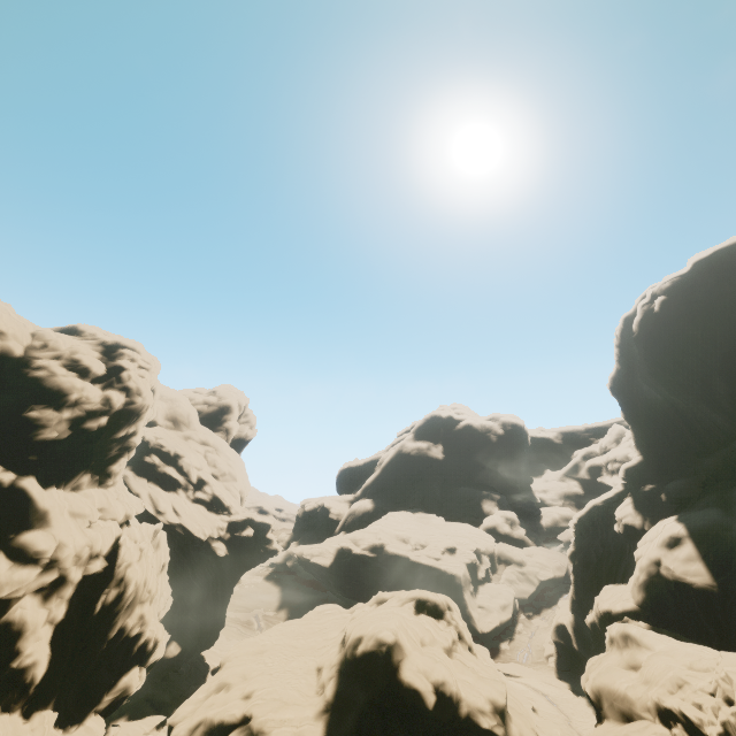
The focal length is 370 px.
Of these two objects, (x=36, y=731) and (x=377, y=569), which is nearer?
(x=36, y=731)

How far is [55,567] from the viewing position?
92.8 ft

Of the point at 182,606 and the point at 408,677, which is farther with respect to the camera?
the point at 182,606

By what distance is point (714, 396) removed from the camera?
122ft

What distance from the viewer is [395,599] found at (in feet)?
111

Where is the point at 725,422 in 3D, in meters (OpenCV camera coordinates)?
(36.81, 5.63, 37.94)

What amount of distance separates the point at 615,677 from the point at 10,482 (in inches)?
1796

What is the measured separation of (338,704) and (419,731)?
5.52 m

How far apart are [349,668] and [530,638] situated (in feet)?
133

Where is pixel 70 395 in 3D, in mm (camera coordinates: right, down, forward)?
(-28021, 2547, 34688)

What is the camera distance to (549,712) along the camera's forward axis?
36656 mm

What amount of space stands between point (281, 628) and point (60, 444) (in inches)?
1085

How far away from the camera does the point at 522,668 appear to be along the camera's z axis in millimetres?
46844

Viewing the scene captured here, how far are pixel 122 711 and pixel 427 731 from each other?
34.6 metres

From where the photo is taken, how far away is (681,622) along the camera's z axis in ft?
100

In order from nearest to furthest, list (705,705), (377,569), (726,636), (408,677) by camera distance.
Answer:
(705,705), (408,677), (726,636), (377,569)

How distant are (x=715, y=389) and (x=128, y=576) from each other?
57896 millimetres

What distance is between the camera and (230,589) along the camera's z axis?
177 feet

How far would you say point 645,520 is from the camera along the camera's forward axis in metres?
38.8

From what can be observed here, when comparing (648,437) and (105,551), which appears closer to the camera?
(105,551)

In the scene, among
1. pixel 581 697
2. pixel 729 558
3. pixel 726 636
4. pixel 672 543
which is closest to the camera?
pixel 726 636

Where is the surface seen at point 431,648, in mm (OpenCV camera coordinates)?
(4737, 20783, 27312)

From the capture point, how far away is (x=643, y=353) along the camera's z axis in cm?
4000
